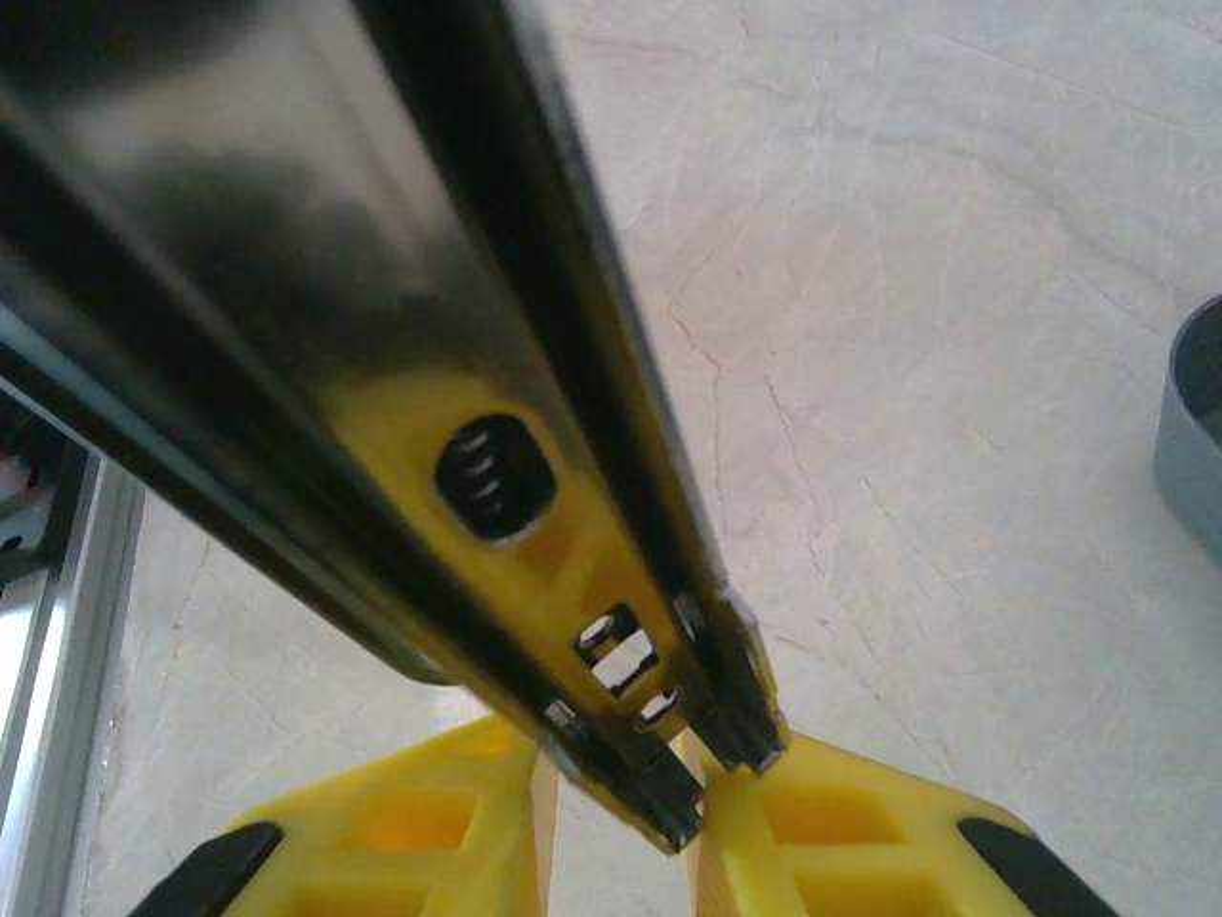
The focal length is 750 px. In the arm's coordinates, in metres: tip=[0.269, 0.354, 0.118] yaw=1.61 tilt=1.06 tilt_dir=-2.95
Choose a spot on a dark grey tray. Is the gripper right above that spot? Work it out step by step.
Dark grey tray: at (1190, 428)
Spot straight below the gripper: (614, 744)
Gap right in the picture ~ 0.107 m
Gap up in the picture ~ 0.067 m
Picture right, in the arm's axes = (cos(yaw), sin(yaw)) = (cos(1.61), sin(1.61)) = (-0.039, 0.999)
Picture up, in the arm's axes = (-sin(yaw), cos(yaw)) = (-0.999, -0.039)
Move = gap right * picture right + gap up * picture up = 0.107 * (-0.039, 0.999) + 0.067 * (-0.999, -0.039) = (-0.071, 0.104) m
Goal = tip + move = (0.269, 0.354) + (-0.071, 0.104) = (0.198, 0.458) m
Distance to move = sqrt((-0.071)**2 + 0.104**2) = 0.126 m
Lined up (within 0.02 m)? 0.126 >= 0.02, so no
